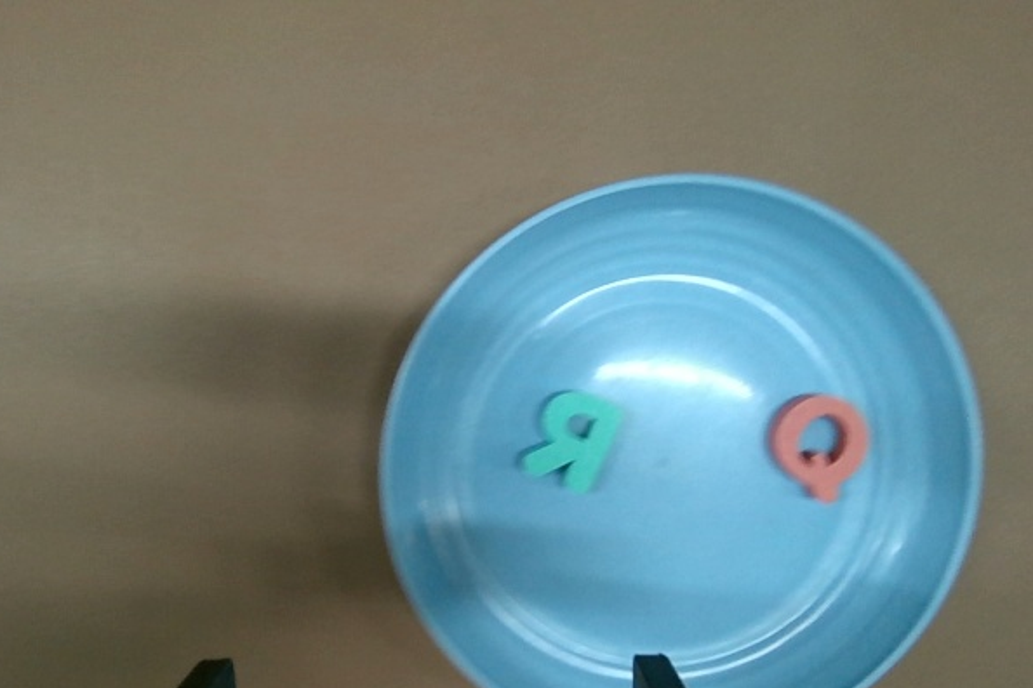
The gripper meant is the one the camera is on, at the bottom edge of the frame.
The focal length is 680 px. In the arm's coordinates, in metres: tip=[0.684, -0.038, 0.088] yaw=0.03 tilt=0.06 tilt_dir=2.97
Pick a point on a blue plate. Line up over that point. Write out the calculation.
Blue plate: pixel (444, 575)
Spot straight below the gripper: (460, 562)
Error right in the image ≈ -0.006 m
Error up in the image ≈ -0.004 m
Image right, in the arm's axes = (cos(yaw), sin(yaw)) = (cos(0.03), sin(0.03)) = (1.000, 0.030)
Image up, in the arm's axes = (-sin(yaw), cos(yaw)) = (-0.030, 1.000)
Move = error right · image right + error up · image up = -0.006 · (1.000, 0.030) + (-0.004) · (-0.030, 1.000) = (-0.006, -0.004) m
Target = tip + move = (0.684, -0.038) + (-0.006, -0.004) = (0.678, -0.042) m
Length of the move = √((-0.006)² + (-0.004)²) = 0.007 m
Lined up already (within 0.02 m)? 0.007 < 0.02, so yes
